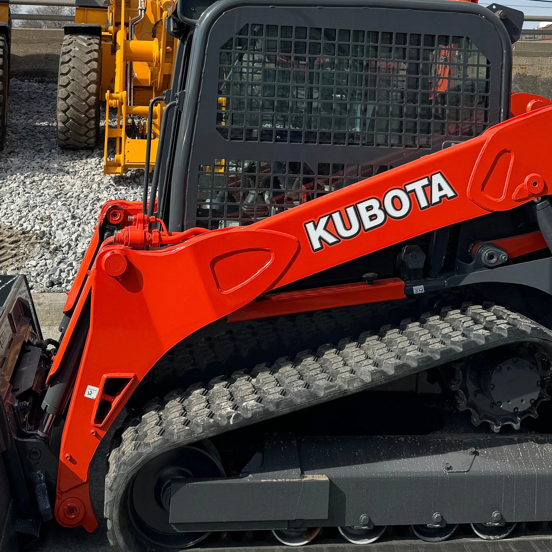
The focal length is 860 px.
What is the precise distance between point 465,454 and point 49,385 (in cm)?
166

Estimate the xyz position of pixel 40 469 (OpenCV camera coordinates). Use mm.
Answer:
(-906, 740, 3353)

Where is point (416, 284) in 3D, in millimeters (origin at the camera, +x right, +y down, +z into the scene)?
(526, 32, 3267)

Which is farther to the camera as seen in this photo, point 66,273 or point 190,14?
point 66,273

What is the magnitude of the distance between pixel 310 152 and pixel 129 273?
2.77 ft

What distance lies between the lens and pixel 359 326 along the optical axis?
11.3ft

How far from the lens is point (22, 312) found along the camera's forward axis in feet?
14.4

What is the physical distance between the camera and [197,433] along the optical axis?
9.87 feet

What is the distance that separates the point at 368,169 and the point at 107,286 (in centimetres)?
112

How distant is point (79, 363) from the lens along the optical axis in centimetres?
338

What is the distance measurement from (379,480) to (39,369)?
174 cm

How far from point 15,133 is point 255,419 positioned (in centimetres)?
915

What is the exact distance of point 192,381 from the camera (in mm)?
3411

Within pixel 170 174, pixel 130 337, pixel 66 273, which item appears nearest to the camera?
pixel 130 337

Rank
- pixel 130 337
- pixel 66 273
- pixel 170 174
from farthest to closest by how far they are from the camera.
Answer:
pixel 66 273 > pixel 170 174 > pixel 130 337

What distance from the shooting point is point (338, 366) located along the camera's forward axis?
3135 millimetres

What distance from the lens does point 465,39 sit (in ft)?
11.0

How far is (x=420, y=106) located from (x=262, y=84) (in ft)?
2.05

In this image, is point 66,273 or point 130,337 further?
point 66,273

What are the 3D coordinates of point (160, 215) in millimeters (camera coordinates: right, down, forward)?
(-514, -268, 3813)

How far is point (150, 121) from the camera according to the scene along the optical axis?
402 centimetres

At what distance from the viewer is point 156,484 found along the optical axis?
126 inches
